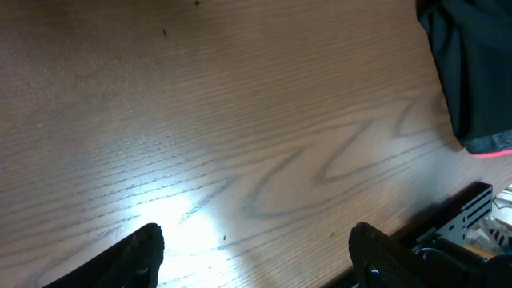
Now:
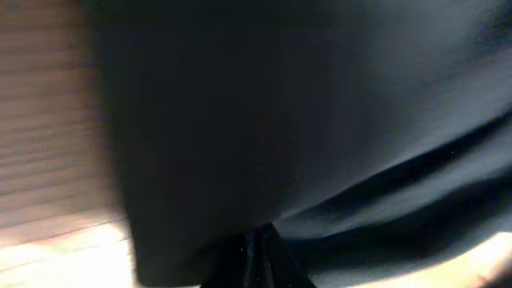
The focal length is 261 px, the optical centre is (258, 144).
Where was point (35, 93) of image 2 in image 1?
[112, 130]
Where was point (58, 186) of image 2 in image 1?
[118, 162]
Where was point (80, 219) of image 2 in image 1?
[126, 175]
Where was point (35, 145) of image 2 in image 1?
[112, 147]
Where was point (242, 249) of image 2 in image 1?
on the gripper
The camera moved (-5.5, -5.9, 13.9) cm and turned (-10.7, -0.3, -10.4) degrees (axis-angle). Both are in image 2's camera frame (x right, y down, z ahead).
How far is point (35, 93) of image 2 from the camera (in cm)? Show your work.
In image 1: (112, 130)
Lens distortion: small
Without the rotation = (112, 130) rotated by (10.7, 0.3, 10.4) degrees = (118, 53)
Disparity in x = 118 − 35 = 83 px
Pixels from centre = 118 − 258 = -140 px
Depth = (focal length × move right − pixels from centre × move ahead) / disparity = (261 × (-5.5) − (-140) × 13.9) / 83 = (-1435.5 − (-1946)) / 83 = 510.5 / 83 = 6.2 cm
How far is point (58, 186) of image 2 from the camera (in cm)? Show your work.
In image 1: (118, 162)
Lens distortion: small
Without the rotation = (118, 162) rotated by (10.7, 0.3, 10.4) degrees = (121, 88)
Disparity in y = 88 − 186 = -98 px
Pixels from centre = 88 − 144 = -56 px
Depth = (focal length × move down − pixels from centre × move ahead) / disparity = (261 × (-5.9) − (-56) × 13.9) / (-98) = (-1539.9 − (-778.4)) / (-98) = -761.5 / (-98) = 7.8 cm
